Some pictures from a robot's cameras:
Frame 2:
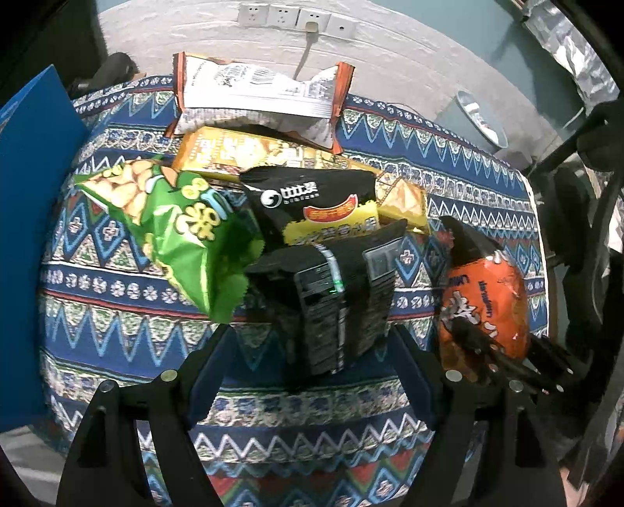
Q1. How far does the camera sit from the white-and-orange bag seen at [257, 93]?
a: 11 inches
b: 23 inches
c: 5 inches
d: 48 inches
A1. c

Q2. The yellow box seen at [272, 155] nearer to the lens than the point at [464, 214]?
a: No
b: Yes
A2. b

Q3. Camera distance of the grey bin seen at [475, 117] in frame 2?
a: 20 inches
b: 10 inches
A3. a

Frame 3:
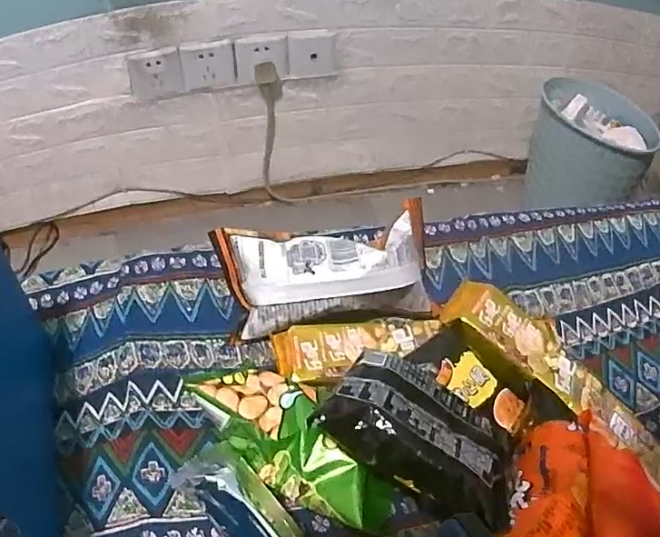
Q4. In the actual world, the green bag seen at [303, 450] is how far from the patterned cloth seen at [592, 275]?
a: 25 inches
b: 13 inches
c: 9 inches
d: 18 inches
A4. b

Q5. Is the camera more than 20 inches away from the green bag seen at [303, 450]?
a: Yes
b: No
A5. b

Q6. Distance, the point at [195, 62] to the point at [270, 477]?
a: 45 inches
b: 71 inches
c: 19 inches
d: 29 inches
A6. d

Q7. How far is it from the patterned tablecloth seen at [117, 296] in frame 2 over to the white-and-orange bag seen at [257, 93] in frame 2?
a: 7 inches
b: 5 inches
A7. a

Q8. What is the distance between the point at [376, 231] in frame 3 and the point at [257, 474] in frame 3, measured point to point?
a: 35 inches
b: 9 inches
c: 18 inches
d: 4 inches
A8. b

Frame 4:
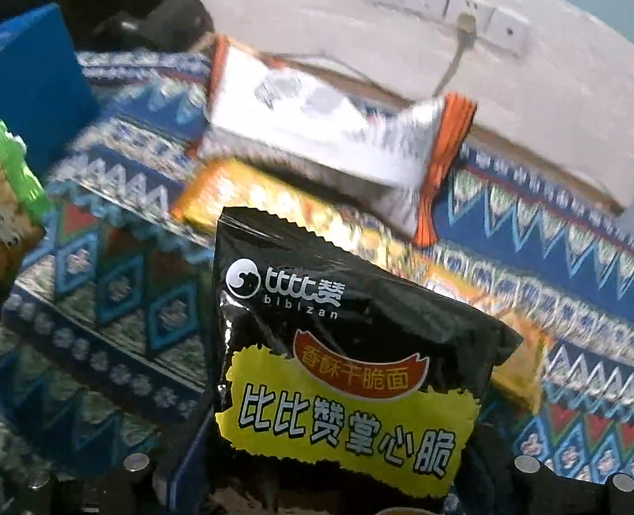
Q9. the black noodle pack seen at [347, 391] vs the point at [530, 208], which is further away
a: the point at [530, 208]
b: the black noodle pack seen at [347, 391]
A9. a

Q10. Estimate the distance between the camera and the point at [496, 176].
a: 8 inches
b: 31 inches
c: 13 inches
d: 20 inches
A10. a

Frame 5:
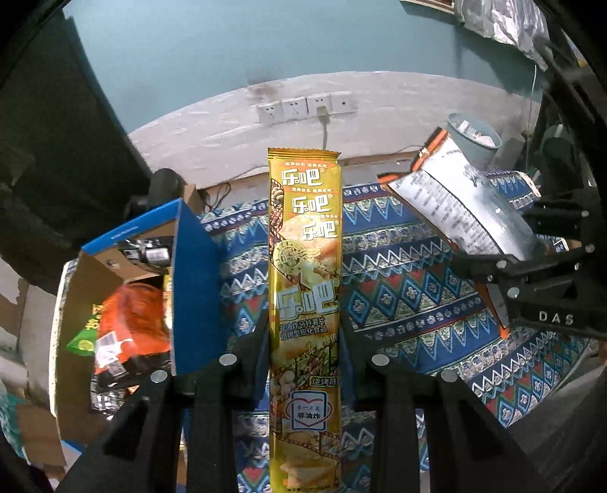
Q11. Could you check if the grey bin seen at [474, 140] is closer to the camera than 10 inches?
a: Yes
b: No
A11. b

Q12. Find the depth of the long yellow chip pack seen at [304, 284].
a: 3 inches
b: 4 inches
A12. b

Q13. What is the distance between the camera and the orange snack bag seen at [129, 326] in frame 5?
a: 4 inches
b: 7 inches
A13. b

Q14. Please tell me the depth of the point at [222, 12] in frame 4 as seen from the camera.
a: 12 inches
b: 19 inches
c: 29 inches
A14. c

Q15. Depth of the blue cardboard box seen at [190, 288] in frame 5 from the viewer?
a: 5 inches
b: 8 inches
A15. b

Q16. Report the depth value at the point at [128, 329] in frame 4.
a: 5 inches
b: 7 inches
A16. b

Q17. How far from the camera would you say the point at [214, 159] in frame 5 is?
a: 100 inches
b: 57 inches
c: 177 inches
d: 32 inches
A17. d

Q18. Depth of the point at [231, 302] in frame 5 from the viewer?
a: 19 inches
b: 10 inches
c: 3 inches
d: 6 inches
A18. b

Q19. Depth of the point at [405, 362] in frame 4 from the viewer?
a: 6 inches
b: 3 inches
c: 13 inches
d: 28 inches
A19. b

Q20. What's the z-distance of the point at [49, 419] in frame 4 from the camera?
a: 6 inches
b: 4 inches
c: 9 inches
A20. a

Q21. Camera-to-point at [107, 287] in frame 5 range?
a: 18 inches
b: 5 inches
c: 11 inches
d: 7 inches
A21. c

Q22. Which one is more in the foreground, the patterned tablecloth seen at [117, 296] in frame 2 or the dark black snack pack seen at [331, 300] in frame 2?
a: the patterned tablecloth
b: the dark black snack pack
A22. b

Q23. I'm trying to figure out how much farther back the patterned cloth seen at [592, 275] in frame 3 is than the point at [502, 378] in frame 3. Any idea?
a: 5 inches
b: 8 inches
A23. a

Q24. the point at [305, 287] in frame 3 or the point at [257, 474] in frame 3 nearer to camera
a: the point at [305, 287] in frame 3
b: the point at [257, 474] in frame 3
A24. b

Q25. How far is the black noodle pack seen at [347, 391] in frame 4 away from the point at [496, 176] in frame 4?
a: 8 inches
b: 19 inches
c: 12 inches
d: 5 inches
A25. a

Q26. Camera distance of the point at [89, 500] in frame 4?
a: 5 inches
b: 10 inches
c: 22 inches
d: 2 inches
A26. d

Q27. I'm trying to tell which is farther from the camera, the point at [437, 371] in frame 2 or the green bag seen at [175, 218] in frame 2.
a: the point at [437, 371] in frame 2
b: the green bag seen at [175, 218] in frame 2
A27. b

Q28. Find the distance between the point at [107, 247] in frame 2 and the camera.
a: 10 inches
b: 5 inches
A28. b

